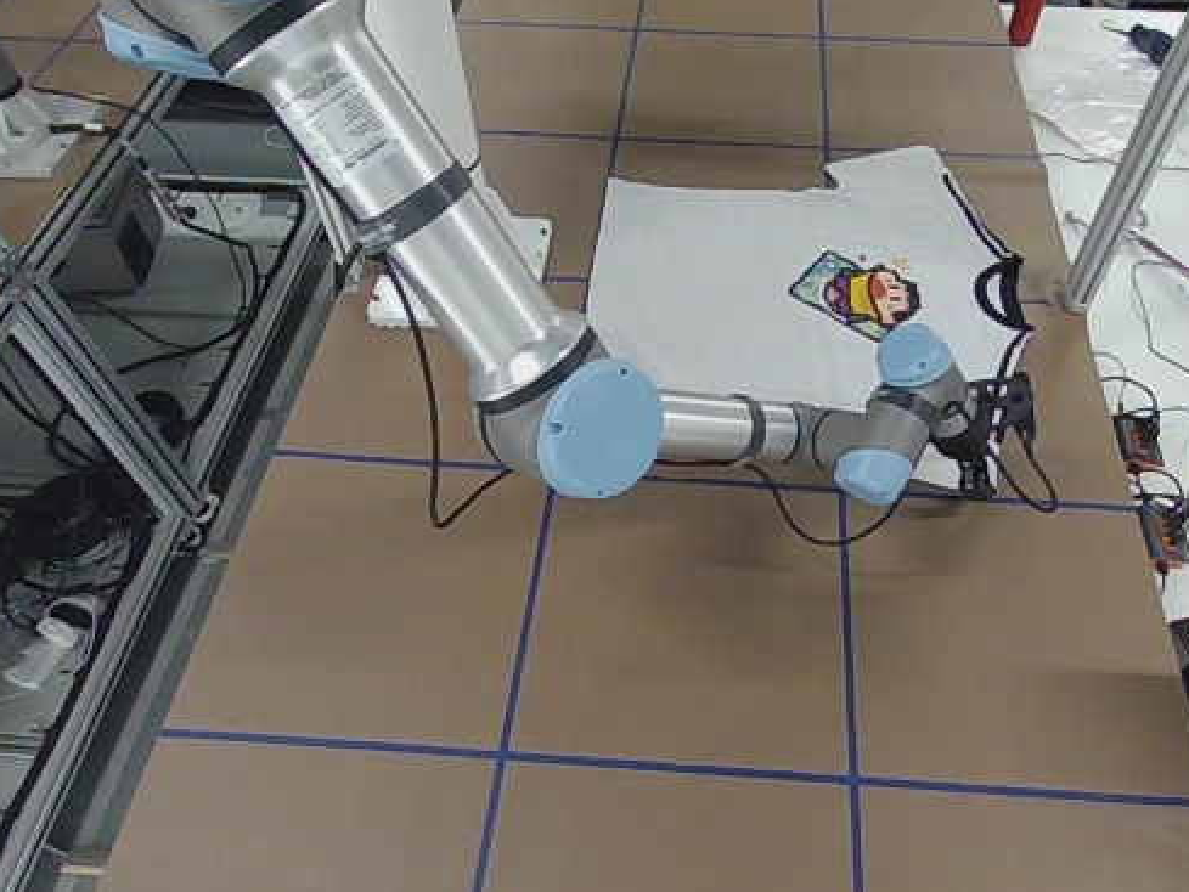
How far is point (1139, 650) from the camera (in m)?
1.097
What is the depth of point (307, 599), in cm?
113.9
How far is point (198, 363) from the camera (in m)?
2.365
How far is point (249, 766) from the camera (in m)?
1.014
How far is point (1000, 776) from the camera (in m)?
1.010
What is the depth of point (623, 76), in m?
1.835
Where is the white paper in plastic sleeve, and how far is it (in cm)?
(1100, 93), 197.6 cm
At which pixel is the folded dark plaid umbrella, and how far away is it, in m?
(1141, 37), 2.085 m
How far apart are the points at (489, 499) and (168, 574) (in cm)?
122.4
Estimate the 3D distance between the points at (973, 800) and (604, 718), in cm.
42.4
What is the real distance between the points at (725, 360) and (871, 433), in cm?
43.9
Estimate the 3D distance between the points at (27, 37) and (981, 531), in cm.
223.4
